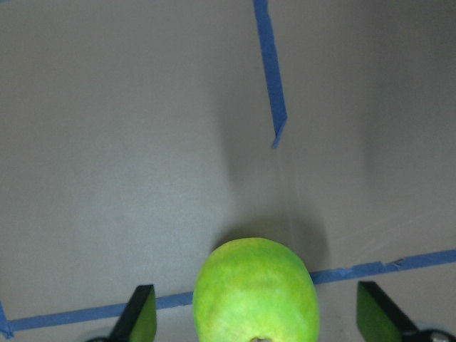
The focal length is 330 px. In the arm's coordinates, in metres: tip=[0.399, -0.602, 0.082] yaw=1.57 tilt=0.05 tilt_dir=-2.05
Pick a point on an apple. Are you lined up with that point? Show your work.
Apple: pixel (254, 295)
Spot straight below the gripper: (253, 266)
Error right in the image ≈ 0.000 m
Error up in the image ≈ -0.014 m
Image right, in the arm's axes = (cos(yaw), sin(yaw)) = (cos(1.57), sin(1.57)) = (0.001, 1.000)
Image up, in the arm's axes = (-sin(yaw), cos(yaw)) = (-1.000, 0.001)
Move = error right · image right + error up · image up = 0.000 · (0.001, 1.000) + (-0.014) · (-1.000, 0.001) = (0.014, 0.000) m
Target = tip + move = (0.399, -0.602) + (0.014, 0.000) = (0.413, -0.602) m
Distance to move = √(0.014² + 0.000²) = 0.014 m
Lined up (within 0.02 m)? 0.014 < 0.02, so yes
